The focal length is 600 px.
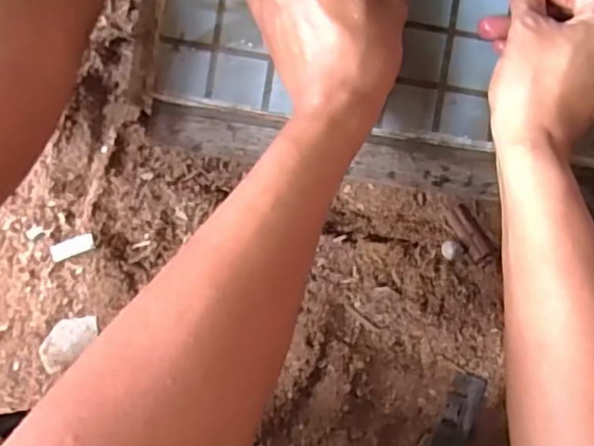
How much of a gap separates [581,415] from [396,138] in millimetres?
228

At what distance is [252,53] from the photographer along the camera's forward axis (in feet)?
1.417

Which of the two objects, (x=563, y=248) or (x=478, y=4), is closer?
(x=563, y=248)

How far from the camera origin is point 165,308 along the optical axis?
0.891 feet

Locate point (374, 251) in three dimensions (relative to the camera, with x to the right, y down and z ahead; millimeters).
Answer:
(61, 21, 458)

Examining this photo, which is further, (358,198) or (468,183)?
(358,198)

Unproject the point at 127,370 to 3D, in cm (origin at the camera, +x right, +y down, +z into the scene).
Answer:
(-6.4, 5.7, 25.5)

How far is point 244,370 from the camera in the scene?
11.01 inches

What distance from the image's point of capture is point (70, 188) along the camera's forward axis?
49.0 cm

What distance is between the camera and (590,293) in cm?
28.8

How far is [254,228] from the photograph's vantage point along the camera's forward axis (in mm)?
290

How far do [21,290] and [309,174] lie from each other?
0.979ft

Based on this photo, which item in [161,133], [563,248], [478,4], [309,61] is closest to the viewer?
[563,248]

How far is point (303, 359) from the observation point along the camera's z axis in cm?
48.5

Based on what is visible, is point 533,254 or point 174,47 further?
point 174,47

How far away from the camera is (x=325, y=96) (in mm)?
333

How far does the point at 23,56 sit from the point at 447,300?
324 millimetres

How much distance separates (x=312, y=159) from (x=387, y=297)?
0.610 feet

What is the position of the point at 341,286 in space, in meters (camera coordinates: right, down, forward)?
(0.037, 0.049, 0.471)

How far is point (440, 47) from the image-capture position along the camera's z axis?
0.417 metres

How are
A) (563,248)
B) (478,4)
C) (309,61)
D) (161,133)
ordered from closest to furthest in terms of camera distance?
(563,248), (309,61), (478,4), (161,133)

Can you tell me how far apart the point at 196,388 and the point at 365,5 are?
221 millimetres

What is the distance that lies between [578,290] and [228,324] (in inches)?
6.76
